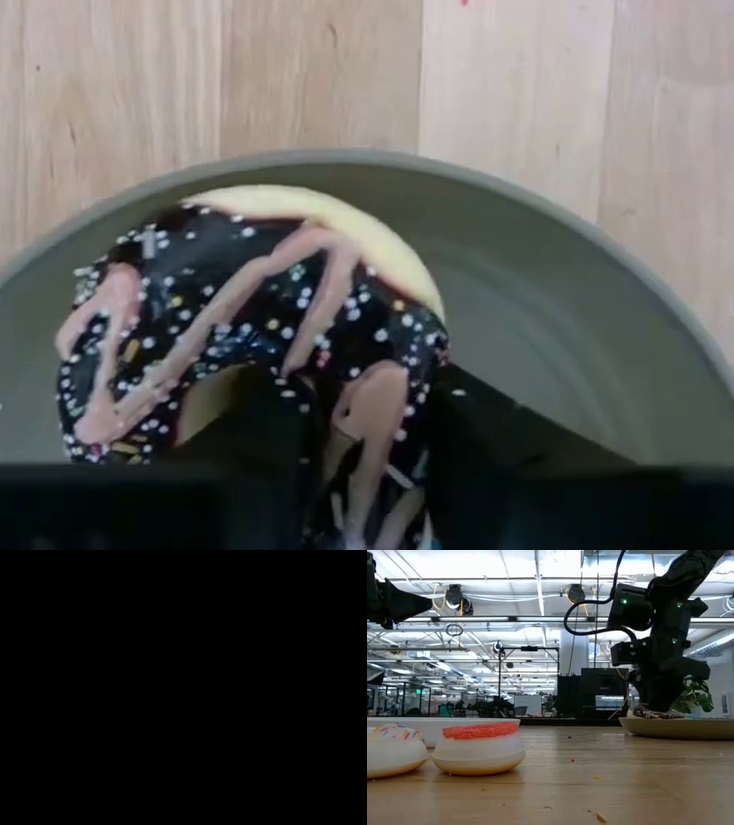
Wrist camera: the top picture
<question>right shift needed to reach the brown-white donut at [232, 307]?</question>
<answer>no</answer>
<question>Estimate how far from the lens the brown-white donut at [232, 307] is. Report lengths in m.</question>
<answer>I'd say 0.084 metres.</answer>
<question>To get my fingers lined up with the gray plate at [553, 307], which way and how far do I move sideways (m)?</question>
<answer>Looks like 0.052 metres right.</answer>
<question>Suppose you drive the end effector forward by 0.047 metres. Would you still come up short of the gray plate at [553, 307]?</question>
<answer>no</answer>
